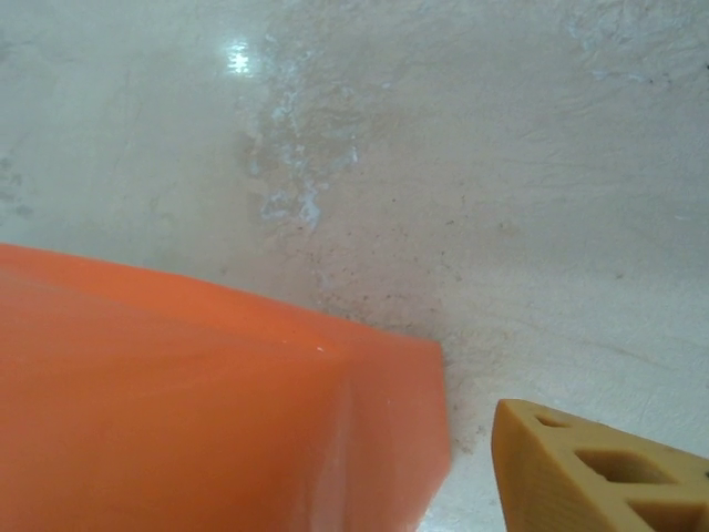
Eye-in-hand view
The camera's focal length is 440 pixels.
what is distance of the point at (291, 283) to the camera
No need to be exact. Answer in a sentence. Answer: The z-distance from the camera to the point at (291, 283) is 11 inches.
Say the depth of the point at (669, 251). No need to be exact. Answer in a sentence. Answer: Measured from the camera, the point at (669, 251) is 8 inches away.
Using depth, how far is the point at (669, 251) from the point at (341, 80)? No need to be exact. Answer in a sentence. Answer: Taking depth into account, the point at (669, 251) and the point at (341, 80) are 8 inches apart.
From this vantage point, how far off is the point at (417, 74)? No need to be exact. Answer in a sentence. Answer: The point at (417, 74) has a depth from the camera of 10 inches.
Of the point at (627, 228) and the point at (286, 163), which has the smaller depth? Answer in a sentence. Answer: Of the point at (627, 228) and the point at (286, 163), the camera is closer to the point at (627, 228).
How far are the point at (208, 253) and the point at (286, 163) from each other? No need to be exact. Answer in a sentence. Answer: The point at (286, 163) lies at a distance from the point at (208, 253) of about 3 inches.
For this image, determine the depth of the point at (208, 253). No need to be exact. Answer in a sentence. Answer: The estimated depth of the point at (208, 253) from the camera is 11 inches.
